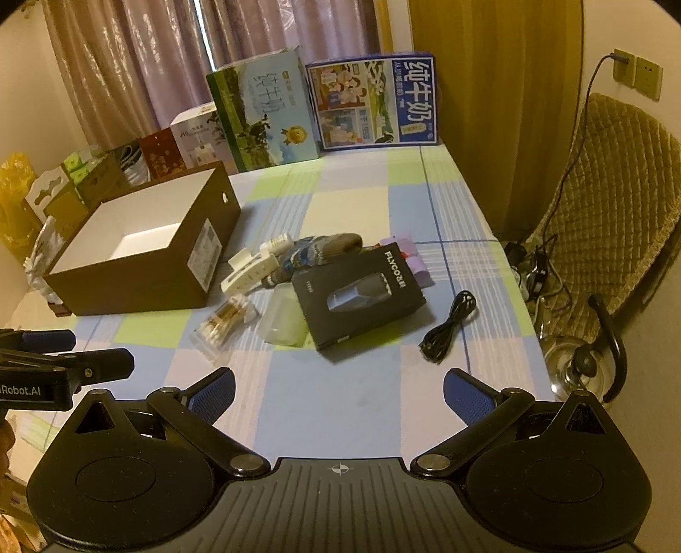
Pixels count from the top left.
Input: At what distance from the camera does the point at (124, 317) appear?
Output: Maybe 44.5 centimetres.
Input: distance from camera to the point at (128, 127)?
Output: That's 139.3 centimetres.
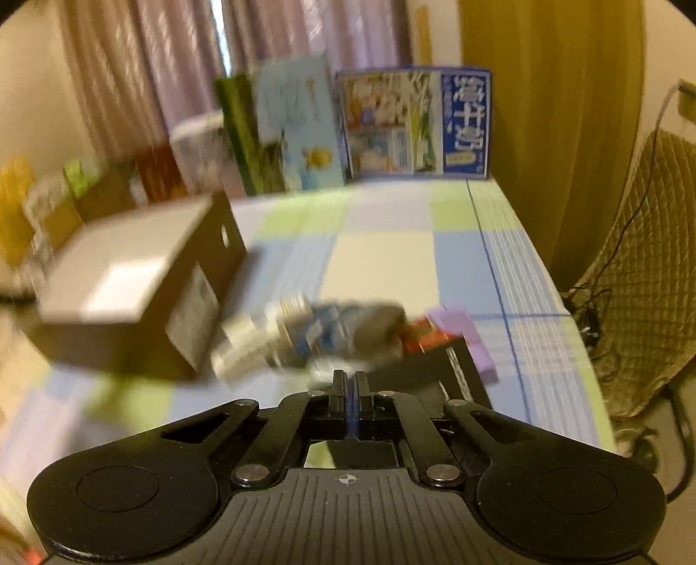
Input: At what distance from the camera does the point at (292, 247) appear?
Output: Maybe 48.2 centimetres.
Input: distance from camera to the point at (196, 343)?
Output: That's 33.8 centimetres.
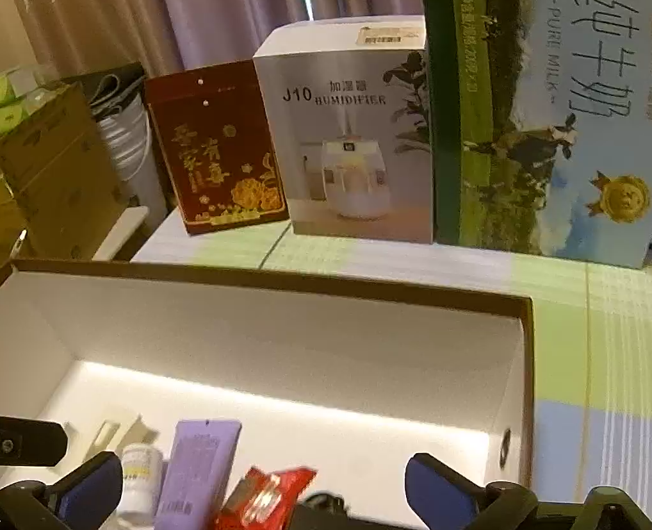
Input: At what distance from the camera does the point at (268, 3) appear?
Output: Maybe 116.9 centimetres.
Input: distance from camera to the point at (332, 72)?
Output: That's 34.2 centimetres.
